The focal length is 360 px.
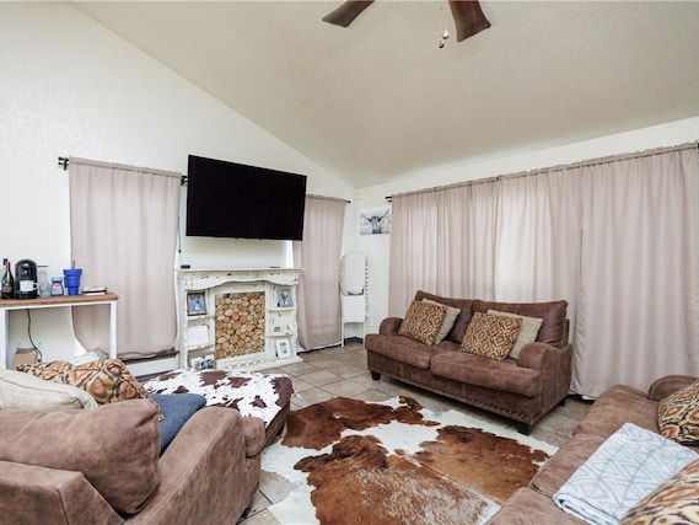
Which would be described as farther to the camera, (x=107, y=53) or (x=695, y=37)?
(x=107, y=53)

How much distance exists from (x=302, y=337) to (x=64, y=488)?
3980 millimetres

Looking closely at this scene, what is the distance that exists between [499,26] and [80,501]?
3164 mm

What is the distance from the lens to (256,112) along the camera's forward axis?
162 inches

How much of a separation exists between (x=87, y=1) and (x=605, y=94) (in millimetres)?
4353

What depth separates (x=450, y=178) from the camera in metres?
4.37

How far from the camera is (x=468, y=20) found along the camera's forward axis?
6.08 ft

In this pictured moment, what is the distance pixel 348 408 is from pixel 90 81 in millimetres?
3802

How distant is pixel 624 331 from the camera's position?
3080 mm

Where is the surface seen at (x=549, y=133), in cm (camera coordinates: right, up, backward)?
(182, 118, -335)

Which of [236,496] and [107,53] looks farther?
[107,53]

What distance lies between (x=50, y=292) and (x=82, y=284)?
0.26 metres

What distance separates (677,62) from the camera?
243cm

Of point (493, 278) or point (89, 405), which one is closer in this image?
point (89, 405)

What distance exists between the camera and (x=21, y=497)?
0.79 metres

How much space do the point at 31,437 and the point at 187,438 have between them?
1.69 feet

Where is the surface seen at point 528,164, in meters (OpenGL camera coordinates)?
(1.81, 1.00, -3.72)

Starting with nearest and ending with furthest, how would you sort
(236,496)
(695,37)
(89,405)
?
1. (89,405)
2. (236,496)
3. (695,37)

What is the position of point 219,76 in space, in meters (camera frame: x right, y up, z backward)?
(-1.35, 1.91, -3.63)

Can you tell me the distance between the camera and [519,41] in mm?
2523

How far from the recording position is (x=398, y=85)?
3206 millimetres

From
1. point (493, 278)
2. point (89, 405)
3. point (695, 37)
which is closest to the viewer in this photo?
point (89, 405)

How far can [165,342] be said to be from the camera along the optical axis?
3.62m
